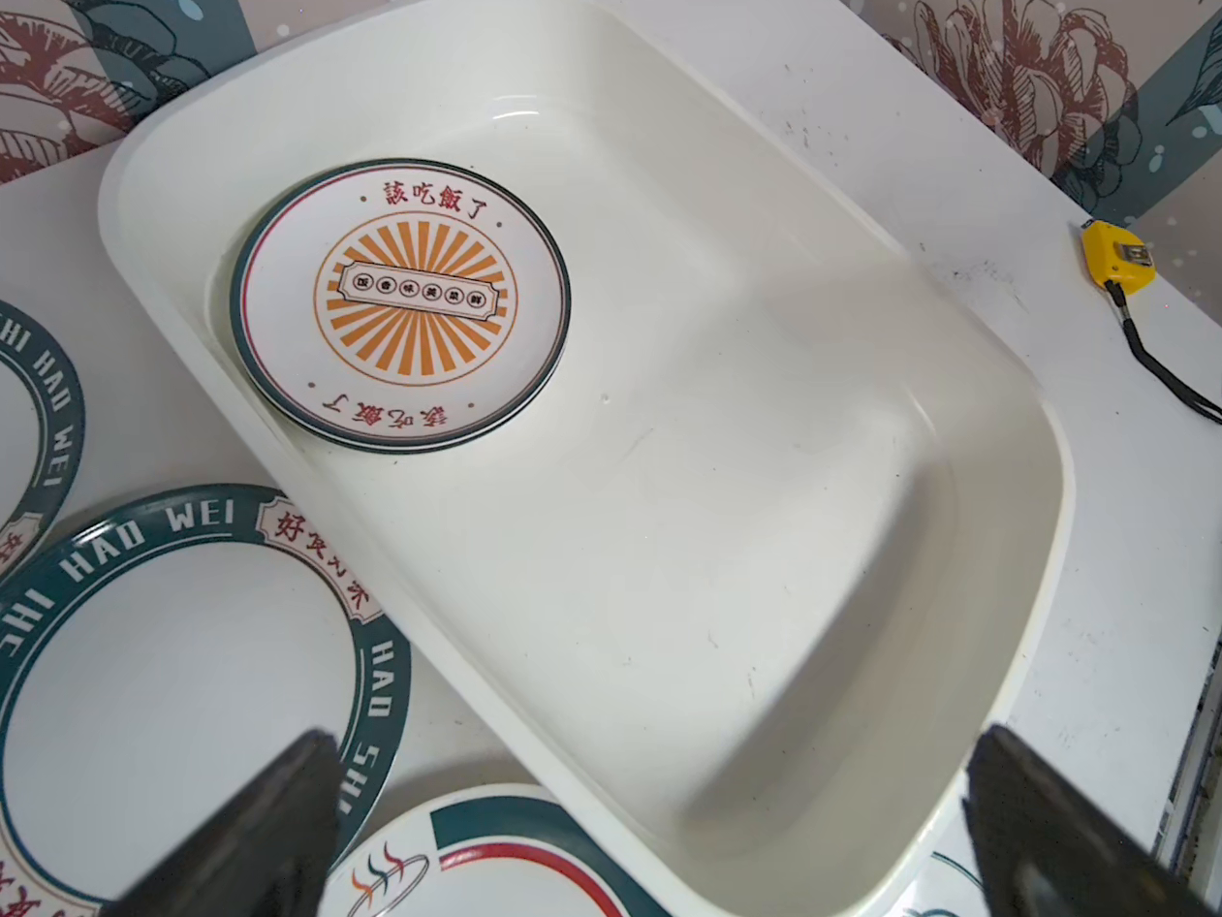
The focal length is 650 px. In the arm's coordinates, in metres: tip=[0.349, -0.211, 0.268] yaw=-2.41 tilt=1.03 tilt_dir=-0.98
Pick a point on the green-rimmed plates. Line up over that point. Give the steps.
Green-rimmed plates: pixel (151, 702)
Where the gripper would land: (545, 784)
Error right in the image ≈ -0.163 m
Error up in the image ≈ 0.029 m
Image right, in the arm's axes = (cos(yaw), sin(yaw)) = (cos(-2.41), sin(-2.41)) = (-0.744, -0.668)
Image up, in the arm's axes = (-sin(yaw), cos(yaw)) = (0.668, -0.744)
Move = error right * image right + error up * image up = -0.163 * (-0.744, -0.668) + 0.029 * (0.668, -0.744) = (0.141, 0.087) m
Target = tip + move = (0.349, -0.211) + (0.141, 0.087) = (0.490, -0.124) m
Length of the move = sqrt(0.141^2 + 0.087^2) = 0.166 m
Lined up already (within 0.02 m)? 0.166 >= 0.02, so no
